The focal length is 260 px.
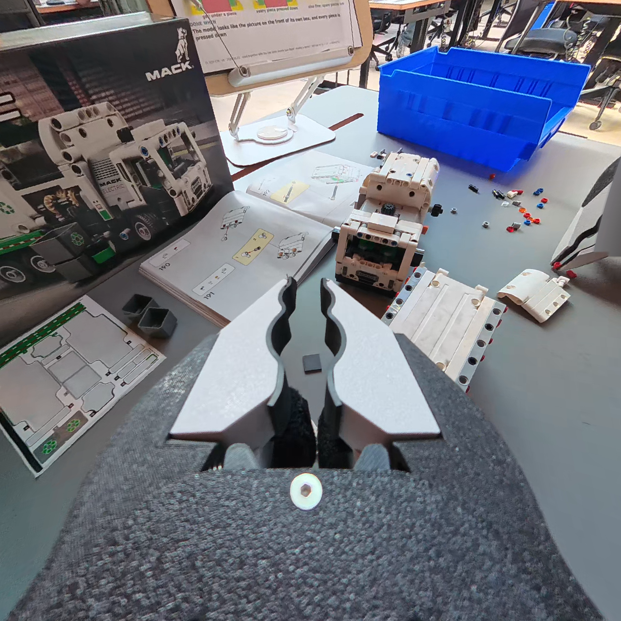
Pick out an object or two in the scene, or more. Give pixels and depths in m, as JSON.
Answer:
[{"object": "large white ribbed panel", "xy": [443, 322], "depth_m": 0.198}, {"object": "small dark tile", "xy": [311, 363], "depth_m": 0.243}, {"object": "open instruction booklet", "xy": [235, 248], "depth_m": 0.332}, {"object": "white truck cab", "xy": [383, 242], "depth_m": 0.240}]

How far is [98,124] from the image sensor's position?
0.797ft

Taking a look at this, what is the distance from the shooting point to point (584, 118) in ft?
7.85

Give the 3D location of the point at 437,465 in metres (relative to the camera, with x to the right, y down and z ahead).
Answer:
(0.028, 0.034, 0.058)

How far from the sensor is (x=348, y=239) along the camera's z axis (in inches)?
10.56

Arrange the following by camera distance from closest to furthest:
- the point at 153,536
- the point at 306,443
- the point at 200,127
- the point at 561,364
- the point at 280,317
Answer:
the point at 153,536 < the point at 280,317 < the point at 306,443 < the point at 561,364 < the point at 200,127

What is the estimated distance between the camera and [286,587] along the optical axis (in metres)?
0.04

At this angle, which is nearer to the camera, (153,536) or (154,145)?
(153,536)

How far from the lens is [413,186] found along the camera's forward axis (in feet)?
0.81

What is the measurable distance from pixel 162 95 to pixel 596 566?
1.698 ft

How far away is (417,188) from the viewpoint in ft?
0.81

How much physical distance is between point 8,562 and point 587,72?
35.43 inches

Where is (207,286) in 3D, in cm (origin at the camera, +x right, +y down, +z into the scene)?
(-11.8, -2.8, 29.9)

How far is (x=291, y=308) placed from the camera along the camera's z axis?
0.434ft

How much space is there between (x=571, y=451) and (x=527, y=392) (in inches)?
1.83

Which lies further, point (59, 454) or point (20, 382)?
point (20, 382)

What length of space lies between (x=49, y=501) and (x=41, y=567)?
0.121 ft

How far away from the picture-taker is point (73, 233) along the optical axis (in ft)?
0.87
